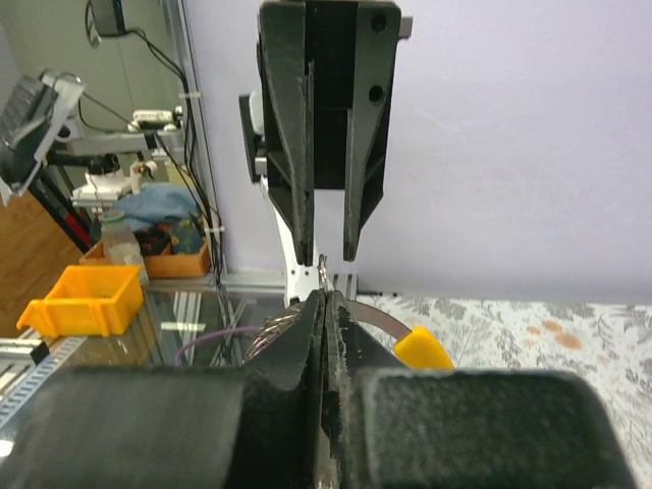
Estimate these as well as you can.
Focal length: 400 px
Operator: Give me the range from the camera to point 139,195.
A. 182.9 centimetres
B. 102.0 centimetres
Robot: B. 102.0 centimetres
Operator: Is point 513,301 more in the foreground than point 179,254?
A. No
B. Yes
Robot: B. Yes
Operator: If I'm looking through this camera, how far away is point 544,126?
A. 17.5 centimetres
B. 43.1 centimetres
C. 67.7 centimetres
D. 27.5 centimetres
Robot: C. 67.7 centimetres
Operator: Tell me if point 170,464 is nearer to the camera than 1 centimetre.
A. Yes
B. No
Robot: B. No
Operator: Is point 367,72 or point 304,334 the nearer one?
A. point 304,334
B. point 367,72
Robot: A. point 304,334
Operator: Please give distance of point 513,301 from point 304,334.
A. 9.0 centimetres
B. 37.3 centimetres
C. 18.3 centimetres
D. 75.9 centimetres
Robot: D. 75.9 centimetres
